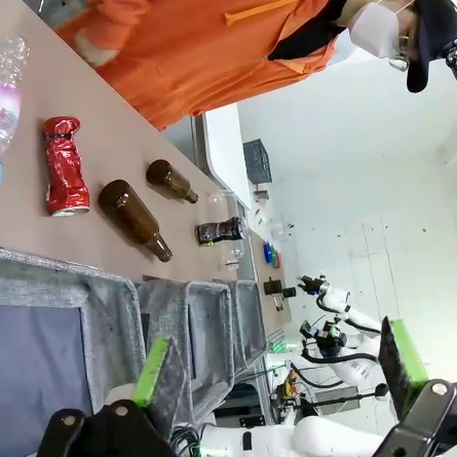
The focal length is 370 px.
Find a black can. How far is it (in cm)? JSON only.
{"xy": [219, 232], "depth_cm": 92.3}
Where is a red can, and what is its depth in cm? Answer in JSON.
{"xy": [65, 165], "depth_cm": 40.3}
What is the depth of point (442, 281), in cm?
351.6
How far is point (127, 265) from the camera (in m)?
0.58
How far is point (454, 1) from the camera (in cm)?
171.2
